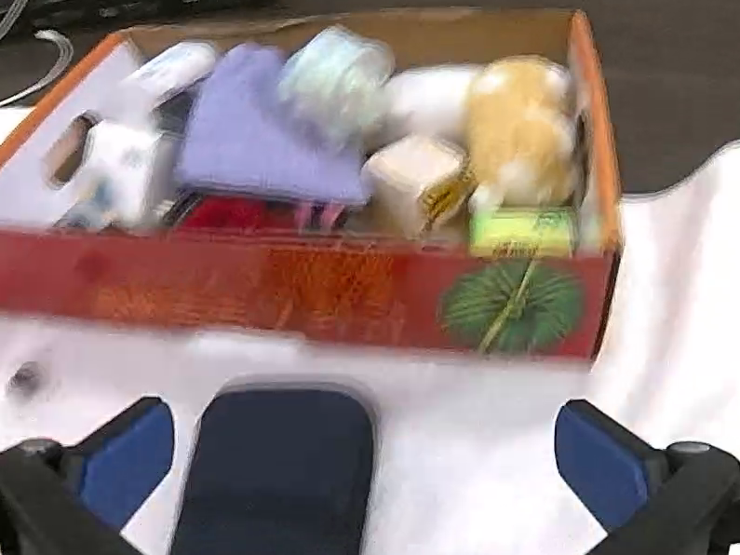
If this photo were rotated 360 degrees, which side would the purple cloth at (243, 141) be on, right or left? left
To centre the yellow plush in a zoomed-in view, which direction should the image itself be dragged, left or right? left
